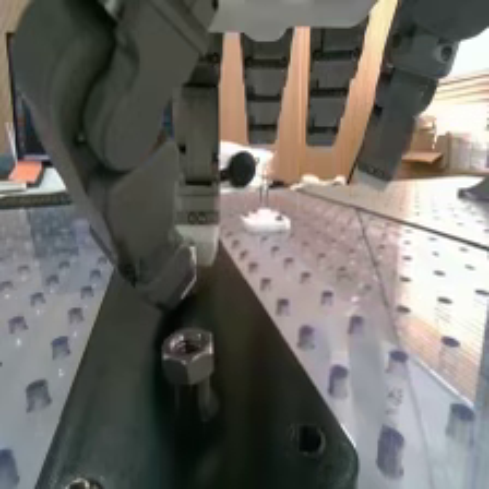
width of the rounder-looking nut at (186, 354) in scene (centimeters): 1.3
the rounder-looking nut at (186, 354) z-depth (centimeters): 7.5
